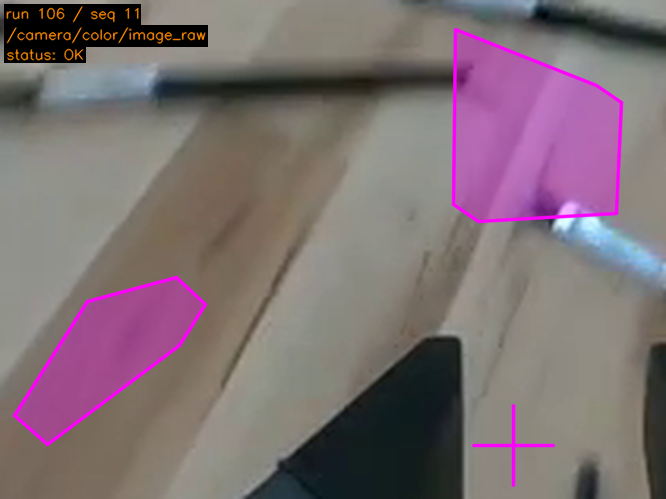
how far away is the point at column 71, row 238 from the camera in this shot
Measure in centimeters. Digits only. 27.0
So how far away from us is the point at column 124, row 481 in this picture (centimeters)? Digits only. 23.9
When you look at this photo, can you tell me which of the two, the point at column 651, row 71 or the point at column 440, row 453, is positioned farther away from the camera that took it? point at column 651, row 71
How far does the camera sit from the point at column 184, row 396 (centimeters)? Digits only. 25.3
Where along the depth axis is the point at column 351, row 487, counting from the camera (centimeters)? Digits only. 7.1
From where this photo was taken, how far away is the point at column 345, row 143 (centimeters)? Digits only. 31.1
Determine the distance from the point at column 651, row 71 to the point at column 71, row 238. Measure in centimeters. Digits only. 21.8
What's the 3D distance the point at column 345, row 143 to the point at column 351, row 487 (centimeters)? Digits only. 24.4
